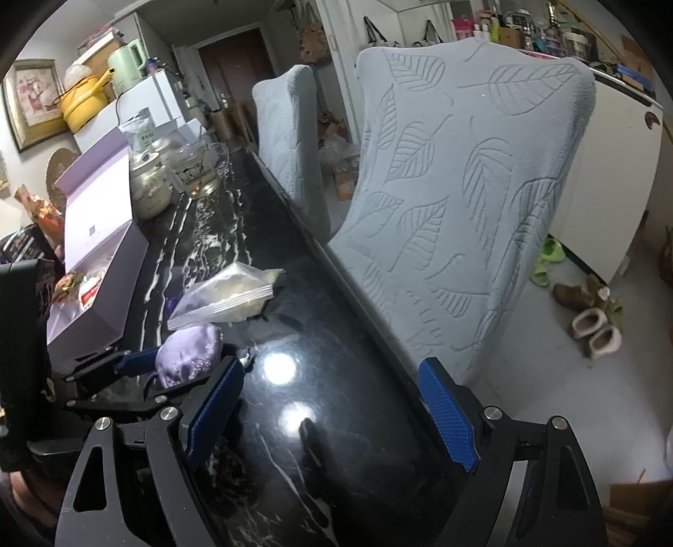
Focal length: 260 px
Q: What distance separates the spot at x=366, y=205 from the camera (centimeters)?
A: 50.5 centimeters
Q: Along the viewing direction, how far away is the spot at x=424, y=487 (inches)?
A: 3.9 inches
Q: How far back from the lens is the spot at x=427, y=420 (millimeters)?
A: 125 millimeters
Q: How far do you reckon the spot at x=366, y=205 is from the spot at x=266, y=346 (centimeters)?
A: 40.0 centimeters
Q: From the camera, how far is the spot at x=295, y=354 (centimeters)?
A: 17.5 centimeters
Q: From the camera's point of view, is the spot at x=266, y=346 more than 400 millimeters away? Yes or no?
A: No
